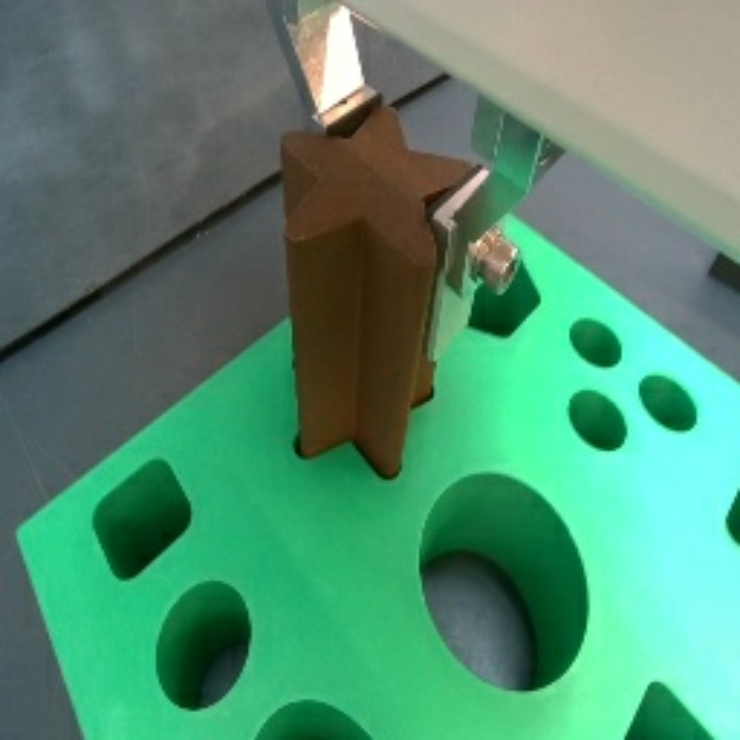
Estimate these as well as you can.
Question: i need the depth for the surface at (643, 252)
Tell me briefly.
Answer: Close to 304 millimetres.

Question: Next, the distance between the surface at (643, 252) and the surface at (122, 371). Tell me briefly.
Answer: Roughly 330 millimetres in a straight line.

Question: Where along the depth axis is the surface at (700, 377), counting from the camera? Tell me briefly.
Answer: The camera is 183 millimetres from the surface at (700, 377).

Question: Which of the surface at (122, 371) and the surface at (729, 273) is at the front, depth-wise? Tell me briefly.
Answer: That would be the surface at (122, 371).

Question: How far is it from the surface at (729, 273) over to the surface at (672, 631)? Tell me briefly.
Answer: approx 235 millimetres

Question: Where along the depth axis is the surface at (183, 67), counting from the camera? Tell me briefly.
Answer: Roughly 289 millimetres from the viewpoint.

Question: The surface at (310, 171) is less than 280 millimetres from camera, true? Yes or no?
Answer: Yes.

